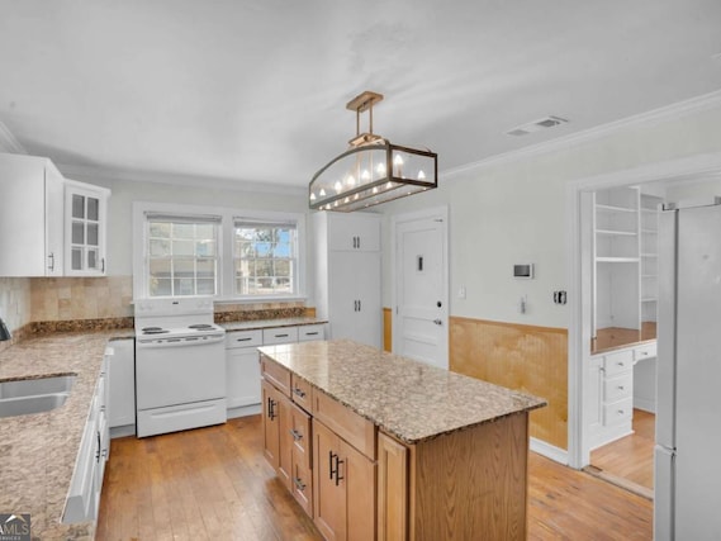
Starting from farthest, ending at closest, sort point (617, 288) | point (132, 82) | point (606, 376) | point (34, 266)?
point (617, 288)
point (606, 376)
point (34, 266)
point (132, 82)

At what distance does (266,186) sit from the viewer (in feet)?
15.8

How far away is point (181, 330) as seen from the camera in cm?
404

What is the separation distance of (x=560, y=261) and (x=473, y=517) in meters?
2.19

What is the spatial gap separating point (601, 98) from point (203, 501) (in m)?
3.48

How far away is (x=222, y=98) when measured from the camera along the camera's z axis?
240 cm

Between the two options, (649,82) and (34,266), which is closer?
(649,82)

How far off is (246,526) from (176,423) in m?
1.68

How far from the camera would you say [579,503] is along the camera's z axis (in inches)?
104

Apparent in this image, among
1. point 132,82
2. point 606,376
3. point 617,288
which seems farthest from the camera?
point 617,288

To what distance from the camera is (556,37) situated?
1.78m

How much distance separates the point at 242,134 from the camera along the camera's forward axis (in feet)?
10.0

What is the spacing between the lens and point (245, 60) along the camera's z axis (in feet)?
6.42

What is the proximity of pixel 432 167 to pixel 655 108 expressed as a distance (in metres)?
1.59

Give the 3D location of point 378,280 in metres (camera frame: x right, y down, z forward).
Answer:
(0.22, 0.13, 5.12)

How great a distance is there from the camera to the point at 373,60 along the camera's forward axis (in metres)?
1.94

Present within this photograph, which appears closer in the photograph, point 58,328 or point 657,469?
point 657,469

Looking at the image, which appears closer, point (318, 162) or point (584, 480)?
point (584, 480)

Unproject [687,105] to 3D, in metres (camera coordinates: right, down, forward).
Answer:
(1.93, -0.97, 2.47)

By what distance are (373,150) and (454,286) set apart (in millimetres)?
2434

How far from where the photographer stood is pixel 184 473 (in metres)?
3.01

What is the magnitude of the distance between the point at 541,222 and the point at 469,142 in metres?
0.87

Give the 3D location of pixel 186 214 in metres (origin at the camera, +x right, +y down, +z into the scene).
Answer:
(-1.89, -0.60, 4.45)
